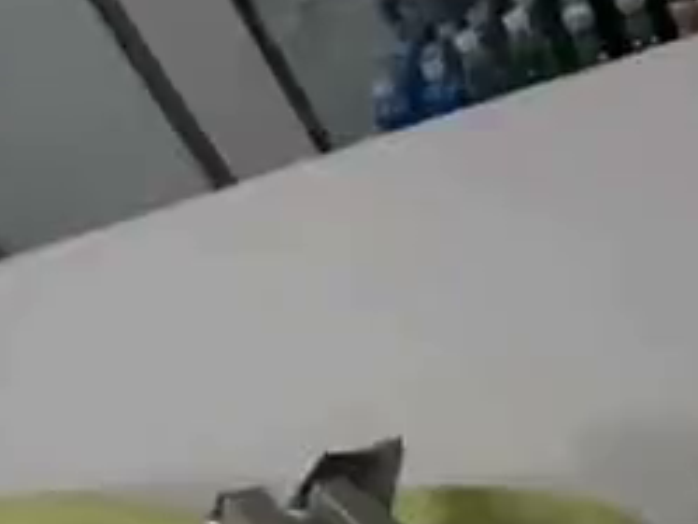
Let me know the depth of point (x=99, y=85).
Approximately 221.4 cm.
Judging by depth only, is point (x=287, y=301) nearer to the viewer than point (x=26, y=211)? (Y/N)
Y.
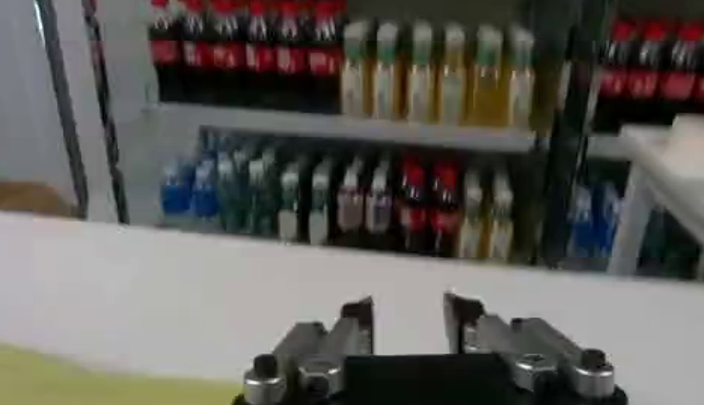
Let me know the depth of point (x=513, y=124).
Approximately 106.4 cm.
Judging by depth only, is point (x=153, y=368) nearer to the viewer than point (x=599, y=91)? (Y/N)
Y.
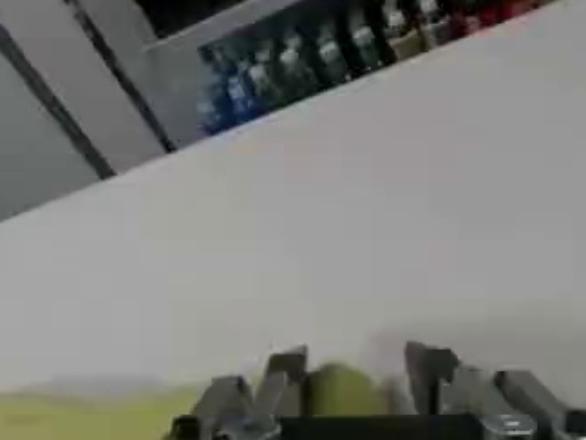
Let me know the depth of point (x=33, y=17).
Approximately 188.9 cm.
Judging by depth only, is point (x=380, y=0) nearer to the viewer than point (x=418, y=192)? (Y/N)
N.
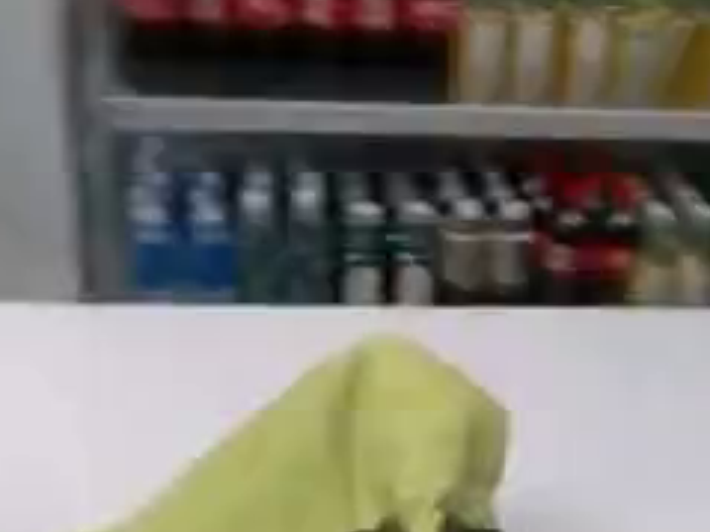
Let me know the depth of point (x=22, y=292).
Approximately 201.1 cm.
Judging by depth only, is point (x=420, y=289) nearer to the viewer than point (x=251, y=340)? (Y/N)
N.
